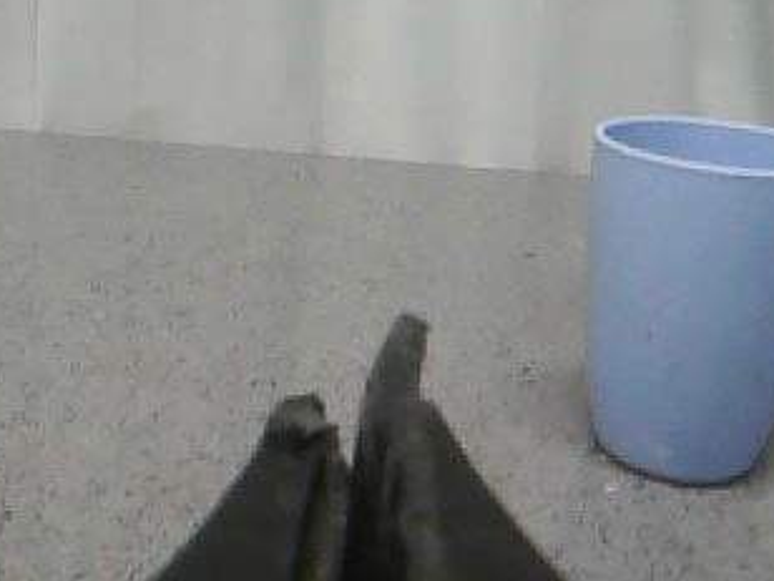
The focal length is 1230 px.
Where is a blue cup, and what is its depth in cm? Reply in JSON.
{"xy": [714, 212], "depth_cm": 36.0}
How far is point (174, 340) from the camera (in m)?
0.481
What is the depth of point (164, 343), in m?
0.478
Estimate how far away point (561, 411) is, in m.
0.448
